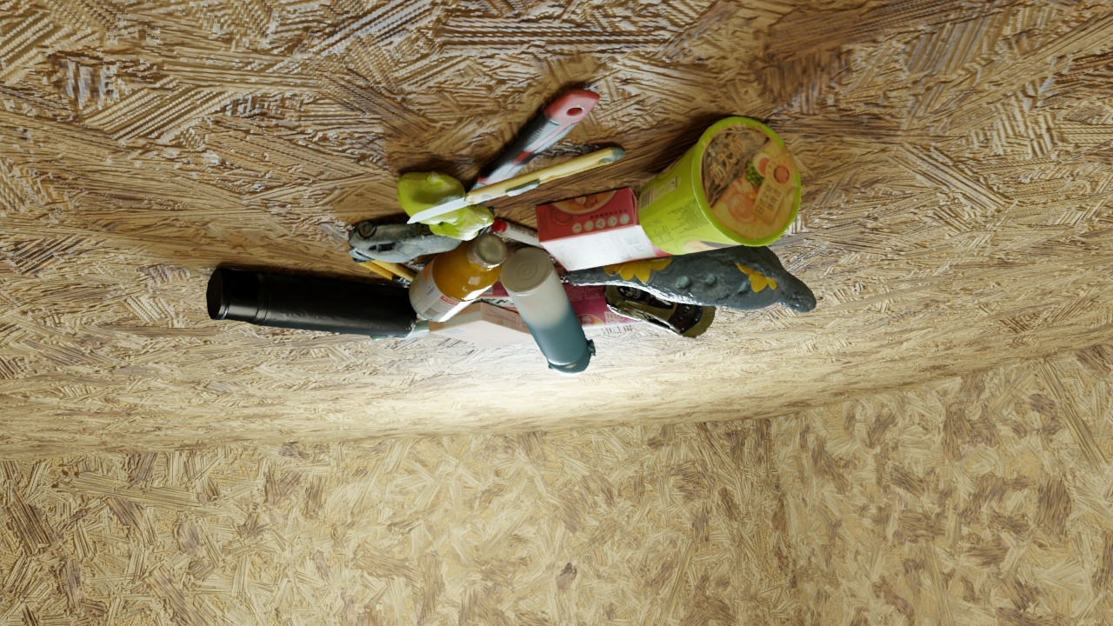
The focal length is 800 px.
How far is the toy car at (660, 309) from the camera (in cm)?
104.6
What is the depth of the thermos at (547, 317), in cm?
99.5
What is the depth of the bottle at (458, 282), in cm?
91.5
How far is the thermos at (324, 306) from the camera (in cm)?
98.1
